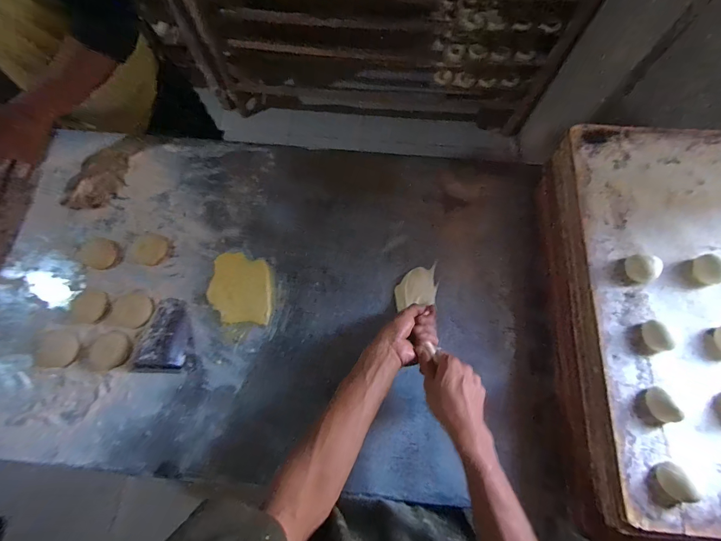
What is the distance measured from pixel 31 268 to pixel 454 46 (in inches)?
67.21

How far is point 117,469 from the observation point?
0.538 metres

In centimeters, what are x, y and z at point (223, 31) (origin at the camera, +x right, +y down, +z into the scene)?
(-64.7, -113.2, 155.8)

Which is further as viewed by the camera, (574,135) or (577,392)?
(574,135)

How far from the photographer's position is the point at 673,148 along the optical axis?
0.570m

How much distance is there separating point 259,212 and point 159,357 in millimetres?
318

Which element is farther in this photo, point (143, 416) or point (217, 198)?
point (217, 198)

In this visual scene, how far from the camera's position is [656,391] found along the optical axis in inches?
17.30

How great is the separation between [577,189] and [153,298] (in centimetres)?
77.7

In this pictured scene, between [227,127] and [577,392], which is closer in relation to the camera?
[577,392]

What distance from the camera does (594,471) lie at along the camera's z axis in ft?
1.546

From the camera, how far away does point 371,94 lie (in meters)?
1.938

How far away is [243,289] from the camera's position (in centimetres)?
61.1

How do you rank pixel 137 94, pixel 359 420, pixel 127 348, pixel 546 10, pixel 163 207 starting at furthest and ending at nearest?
pixel 546 10 → pixel 137 94 → pixel 163 207 → pixel 127 348 → pixel 359 420

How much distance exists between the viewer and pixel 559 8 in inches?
50.17

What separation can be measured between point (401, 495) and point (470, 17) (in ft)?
5.573

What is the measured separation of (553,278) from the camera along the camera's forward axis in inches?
23.29

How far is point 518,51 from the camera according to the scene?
143.8 cm

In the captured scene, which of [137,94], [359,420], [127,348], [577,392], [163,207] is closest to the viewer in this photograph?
[359,420]

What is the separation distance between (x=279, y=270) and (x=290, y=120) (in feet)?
5.411

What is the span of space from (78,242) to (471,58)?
163.2cm

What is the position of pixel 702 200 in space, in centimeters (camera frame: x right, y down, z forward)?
(56.3, -11.6, 54.2)

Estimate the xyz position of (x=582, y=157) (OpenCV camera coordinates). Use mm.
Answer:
(383, -195, 568)
